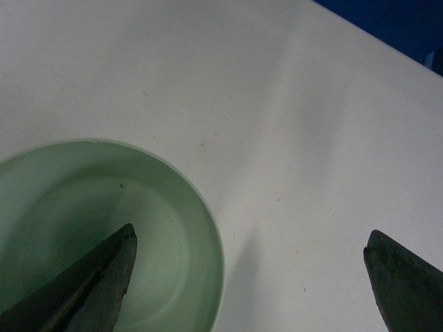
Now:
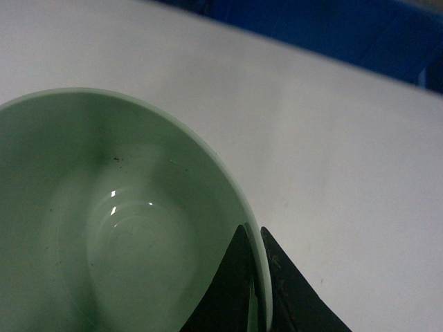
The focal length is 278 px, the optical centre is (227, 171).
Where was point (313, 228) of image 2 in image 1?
[307, 221]
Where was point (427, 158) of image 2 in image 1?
out of view
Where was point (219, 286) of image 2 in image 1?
on the gripper
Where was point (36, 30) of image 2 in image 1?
out of view
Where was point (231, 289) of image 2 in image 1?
on the gripper
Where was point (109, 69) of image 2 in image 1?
out of view
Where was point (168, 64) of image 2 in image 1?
out of view
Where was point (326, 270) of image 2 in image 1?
[314, 272]
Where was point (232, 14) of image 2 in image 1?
out of view
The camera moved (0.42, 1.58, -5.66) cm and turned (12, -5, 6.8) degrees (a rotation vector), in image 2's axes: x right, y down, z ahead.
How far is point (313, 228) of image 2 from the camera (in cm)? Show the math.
Same point in image 1: (307, 221)
Lens distortion: small
With the camera's turn undone = (307, 221) rotated by (-12, 5, -6.8) degrees = (349, 274)
Disparity in y = 274 - 228 = 46 px
Pixels from centre = 274 - 171 = 103 px
Depth = (focal length * move down - pixels from centre * move ahead) / disparity = (278 * 1.58 - 103 * (-5.66)) / 46 = (439.24 - (-582.98)) / 46 = 1022.22 / 46 = 22.2 cm
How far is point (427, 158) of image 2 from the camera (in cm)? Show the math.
Same point in image 1: out of view, so can't triangulate
Estimated depth ≈ 26.7 cm
